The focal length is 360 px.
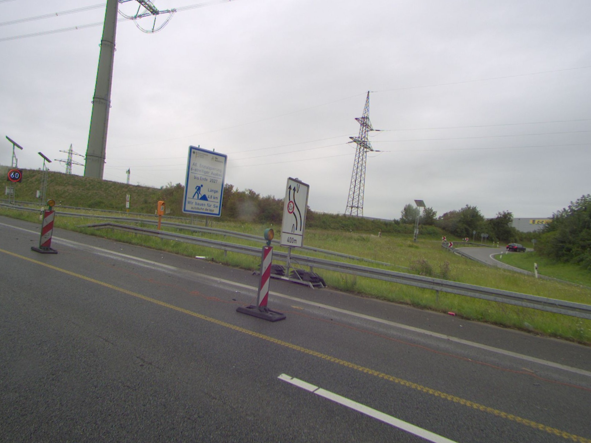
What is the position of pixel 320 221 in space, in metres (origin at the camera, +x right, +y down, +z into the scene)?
(4.73, 0.06, 70.69)

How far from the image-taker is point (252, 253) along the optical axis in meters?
13.5

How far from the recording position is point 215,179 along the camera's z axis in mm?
24763

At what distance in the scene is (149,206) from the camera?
60072 millimetres

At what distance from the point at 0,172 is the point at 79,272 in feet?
252

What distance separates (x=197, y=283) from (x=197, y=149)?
16639mm

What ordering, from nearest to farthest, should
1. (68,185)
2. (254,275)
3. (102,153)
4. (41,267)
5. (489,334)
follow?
1. (489,334)
2. (41,267)
3. (254,275)
4. (68,185)
5. (102,153)

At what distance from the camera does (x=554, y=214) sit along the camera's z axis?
53739mm

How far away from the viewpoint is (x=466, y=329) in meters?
7.68

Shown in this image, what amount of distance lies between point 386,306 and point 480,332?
83.3 inches

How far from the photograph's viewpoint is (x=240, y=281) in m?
9.76

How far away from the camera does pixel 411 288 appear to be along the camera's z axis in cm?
1254

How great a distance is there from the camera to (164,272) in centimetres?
946

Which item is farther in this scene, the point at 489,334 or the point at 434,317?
the point at 434,317

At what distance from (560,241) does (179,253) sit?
138 feet

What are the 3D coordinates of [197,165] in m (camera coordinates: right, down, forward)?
(-6.40, -3.53, 23.71)

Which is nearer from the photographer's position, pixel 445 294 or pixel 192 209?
pixel 445 294

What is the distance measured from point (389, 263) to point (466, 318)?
8.81 m

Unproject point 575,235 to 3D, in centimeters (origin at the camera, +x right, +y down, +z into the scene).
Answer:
(2915, 142, 3894)

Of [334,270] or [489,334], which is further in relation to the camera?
[334,270]

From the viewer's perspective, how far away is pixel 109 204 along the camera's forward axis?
5864 cm

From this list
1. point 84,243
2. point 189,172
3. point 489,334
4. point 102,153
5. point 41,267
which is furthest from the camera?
point 102,153

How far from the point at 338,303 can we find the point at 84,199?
203ft
